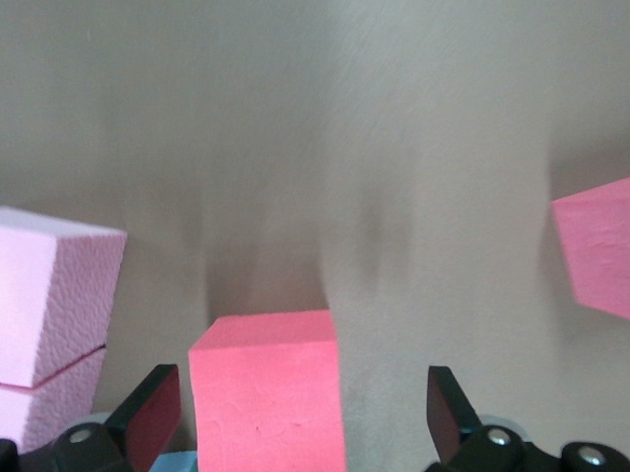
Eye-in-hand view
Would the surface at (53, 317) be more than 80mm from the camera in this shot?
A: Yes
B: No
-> A
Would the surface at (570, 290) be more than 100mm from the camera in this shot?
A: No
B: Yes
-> B
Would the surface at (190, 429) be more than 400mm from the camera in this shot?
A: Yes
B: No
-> B
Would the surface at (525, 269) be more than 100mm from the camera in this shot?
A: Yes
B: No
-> A
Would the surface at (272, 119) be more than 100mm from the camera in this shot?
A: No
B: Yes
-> B
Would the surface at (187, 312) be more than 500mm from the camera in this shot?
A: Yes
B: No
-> B
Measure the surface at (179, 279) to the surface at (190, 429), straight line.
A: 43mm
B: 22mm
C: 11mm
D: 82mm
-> D
